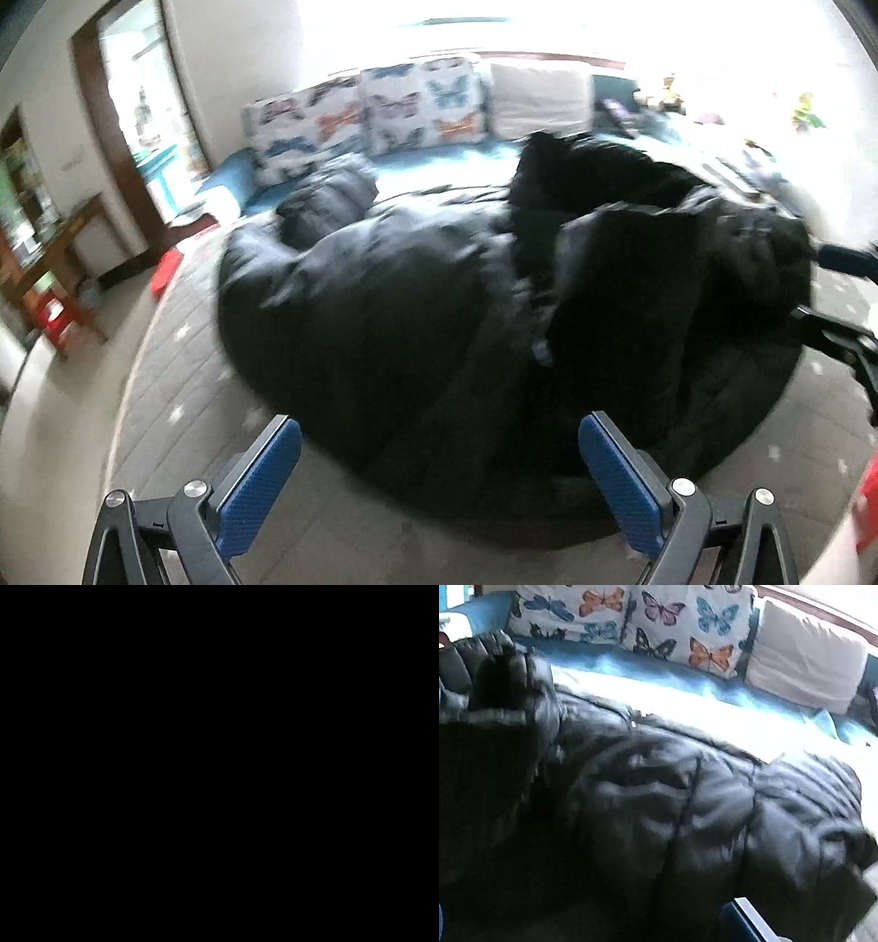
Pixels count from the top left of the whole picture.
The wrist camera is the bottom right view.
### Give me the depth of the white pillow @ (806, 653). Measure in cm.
159.7 cm

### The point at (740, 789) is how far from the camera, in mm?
192 mm

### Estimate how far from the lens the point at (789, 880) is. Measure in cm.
14.4 cm

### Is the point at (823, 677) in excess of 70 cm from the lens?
yep

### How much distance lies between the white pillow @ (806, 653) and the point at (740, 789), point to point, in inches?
66.0 in

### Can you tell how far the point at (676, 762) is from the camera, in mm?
192 mm

